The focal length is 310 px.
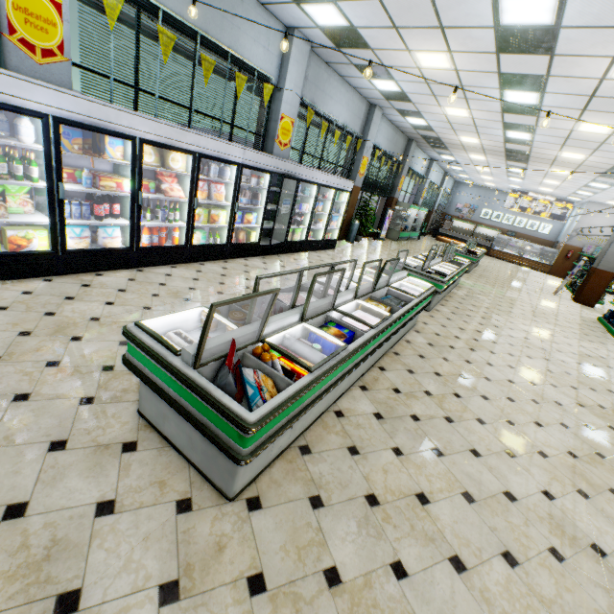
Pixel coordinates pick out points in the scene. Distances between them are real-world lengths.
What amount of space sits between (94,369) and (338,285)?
247cm

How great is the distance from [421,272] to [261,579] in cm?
617

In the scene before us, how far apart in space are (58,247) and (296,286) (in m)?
3.56

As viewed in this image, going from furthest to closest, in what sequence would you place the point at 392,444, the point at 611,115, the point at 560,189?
1. the point at 560,189
2. the point at 611,115
3. the point at 392,444

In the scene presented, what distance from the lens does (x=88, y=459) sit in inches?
81.5

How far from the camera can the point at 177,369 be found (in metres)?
1.92

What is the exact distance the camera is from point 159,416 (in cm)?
234

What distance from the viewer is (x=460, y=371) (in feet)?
15.0

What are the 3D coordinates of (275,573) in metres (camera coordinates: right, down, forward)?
(-0.18, 1.51, 1.74)

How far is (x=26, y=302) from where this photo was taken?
3523 millimetres

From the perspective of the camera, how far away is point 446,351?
202 inches

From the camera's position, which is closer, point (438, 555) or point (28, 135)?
point (438, 555)

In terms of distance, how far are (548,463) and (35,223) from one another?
652 cm

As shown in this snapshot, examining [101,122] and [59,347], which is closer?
[59,347]

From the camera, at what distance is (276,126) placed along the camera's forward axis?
7656mm

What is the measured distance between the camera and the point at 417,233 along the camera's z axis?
20.5 metres

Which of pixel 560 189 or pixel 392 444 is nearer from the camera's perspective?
pixel 392 444

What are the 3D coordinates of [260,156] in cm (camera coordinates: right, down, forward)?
(-97, -311, 637)

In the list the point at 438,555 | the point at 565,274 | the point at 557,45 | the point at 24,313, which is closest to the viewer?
the point at 438,555

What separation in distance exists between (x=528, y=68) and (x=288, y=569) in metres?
8.75

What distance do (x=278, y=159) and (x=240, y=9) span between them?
2749 mm

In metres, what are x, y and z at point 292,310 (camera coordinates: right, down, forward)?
(-0.14, 0.03, 2.88)

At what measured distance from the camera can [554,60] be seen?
5.55 metres
